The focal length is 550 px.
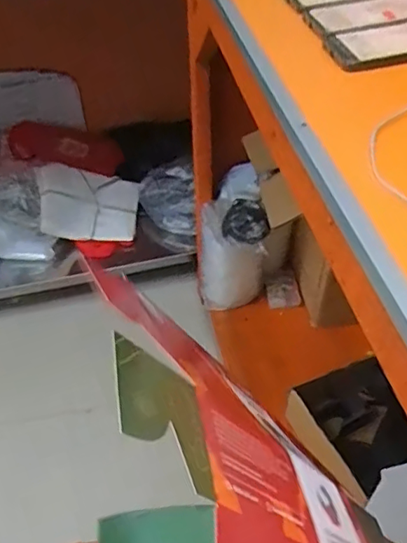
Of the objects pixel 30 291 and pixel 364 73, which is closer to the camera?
pixel 364 73

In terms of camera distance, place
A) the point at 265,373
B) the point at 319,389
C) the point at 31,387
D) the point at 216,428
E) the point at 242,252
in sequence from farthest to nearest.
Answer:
1. the point at 31,387
2. the point at 265,373
3. the point at 242,252
4. the point at 319,389
5. the point at 216,428

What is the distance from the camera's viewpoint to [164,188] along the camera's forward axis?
162.1 cm

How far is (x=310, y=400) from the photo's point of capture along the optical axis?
1.091m

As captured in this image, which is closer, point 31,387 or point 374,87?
point 374,87

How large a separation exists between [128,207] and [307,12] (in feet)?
3.146

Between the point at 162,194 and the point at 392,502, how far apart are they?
1.057 m

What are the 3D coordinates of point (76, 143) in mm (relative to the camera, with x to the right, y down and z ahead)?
(-529, -520, 2327)

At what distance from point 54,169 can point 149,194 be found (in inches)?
11.47

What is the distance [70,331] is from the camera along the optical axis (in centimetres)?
157.8

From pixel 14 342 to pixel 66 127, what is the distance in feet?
3.288

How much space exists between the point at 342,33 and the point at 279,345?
0.781 metres

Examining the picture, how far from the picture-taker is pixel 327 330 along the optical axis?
4.351 ft

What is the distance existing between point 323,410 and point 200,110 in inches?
26.90

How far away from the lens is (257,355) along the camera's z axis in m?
1.349

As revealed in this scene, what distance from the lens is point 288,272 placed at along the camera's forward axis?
134.3 centimetres

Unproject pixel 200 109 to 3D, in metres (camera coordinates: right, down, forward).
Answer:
(-0.009, -0.339, 1.235)

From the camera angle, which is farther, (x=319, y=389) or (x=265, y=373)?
(x=265, y=373)

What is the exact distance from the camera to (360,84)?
66.7 cm

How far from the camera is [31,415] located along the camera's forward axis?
1.429m

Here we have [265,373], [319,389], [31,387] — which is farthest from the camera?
[31,387]

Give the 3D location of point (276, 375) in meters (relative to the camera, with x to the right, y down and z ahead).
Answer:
(0.181, 0.261, 1.349)

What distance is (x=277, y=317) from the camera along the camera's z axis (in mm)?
1349
